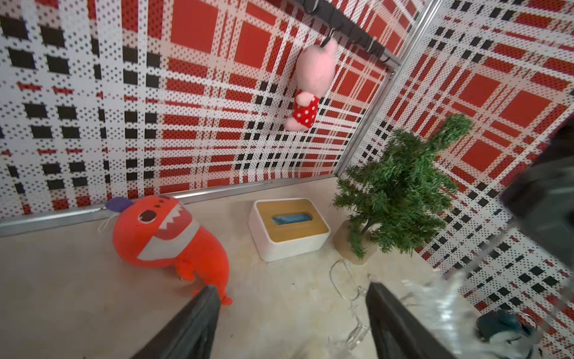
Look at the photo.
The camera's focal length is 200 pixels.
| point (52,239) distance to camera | 13 inches |
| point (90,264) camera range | 13 inches |
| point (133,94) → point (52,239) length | 10 inches |
